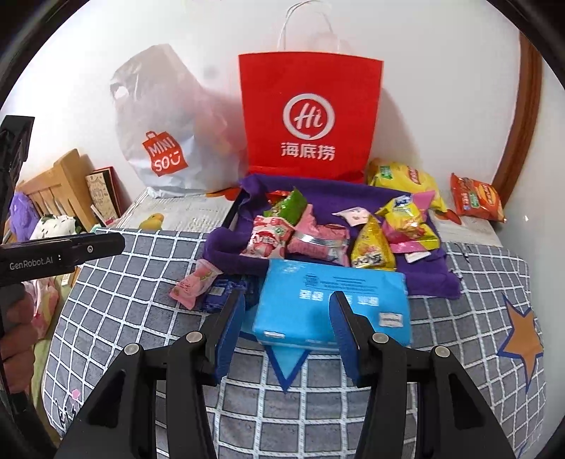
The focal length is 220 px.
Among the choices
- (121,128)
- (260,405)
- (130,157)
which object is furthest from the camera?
(130,157)

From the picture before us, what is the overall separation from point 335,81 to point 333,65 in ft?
0.091

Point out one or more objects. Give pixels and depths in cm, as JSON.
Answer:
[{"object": "grey checked quilt", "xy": [141, 304], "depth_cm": 24.6}]

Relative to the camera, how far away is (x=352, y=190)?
38.3cm

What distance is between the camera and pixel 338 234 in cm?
27.9

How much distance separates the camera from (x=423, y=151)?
41.9 centimetres

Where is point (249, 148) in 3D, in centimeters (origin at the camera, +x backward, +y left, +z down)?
(-37.6, 7.0, -17.0)

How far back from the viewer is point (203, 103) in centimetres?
31.0

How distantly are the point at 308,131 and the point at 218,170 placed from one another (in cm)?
18.3

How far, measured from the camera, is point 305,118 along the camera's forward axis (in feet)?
1.041

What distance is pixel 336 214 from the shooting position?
0.362 metres

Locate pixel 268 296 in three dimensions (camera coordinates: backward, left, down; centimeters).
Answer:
(-20.3, 1.8, 5.3)

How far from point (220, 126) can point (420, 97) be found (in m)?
0.430

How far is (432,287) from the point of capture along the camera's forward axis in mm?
242

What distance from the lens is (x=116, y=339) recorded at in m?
0.204

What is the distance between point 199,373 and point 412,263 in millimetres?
307

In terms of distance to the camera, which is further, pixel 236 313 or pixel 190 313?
pixel 190 313

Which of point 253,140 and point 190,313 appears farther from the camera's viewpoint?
point 253,140
